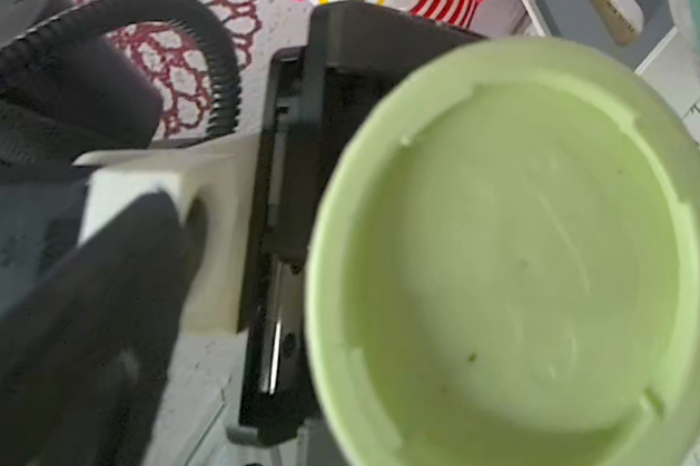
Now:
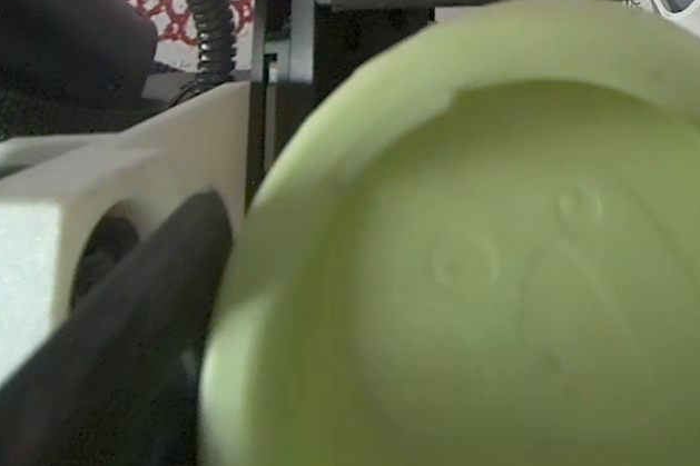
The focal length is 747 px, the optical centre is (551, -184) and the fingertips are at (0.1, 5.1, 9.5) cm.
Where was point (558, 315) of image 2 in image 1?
[527, 233]
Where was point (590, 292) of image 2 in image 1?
[547, 217]
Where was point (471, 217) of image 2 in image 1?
[474, 171]
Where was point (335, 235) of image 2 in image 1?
[391, 180]
